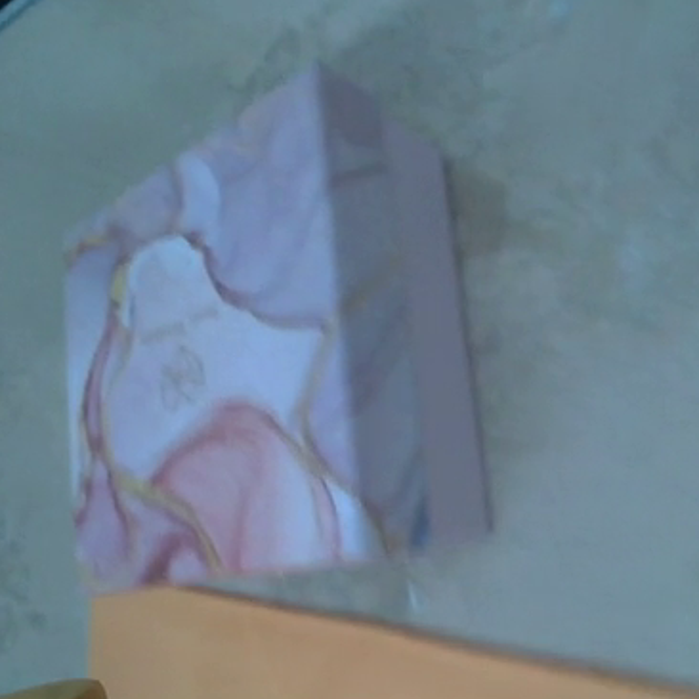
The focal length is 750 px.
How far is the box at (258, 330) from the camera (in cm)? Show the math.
Physical span ≈ 14.5 cm
Endpoints: (233, 126), (288, 569)
Span in pixels = √((288 − 233)² + (569 − 126)²) = 446 px
Depth = focal length × physical span ÷ span in pixels = 750 × 14.5 ÷ 446 = 24.4 cm
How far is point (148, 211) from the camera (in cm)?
27.4
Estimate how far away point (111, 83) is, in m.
0.43
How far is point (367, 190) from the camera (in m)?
0.23
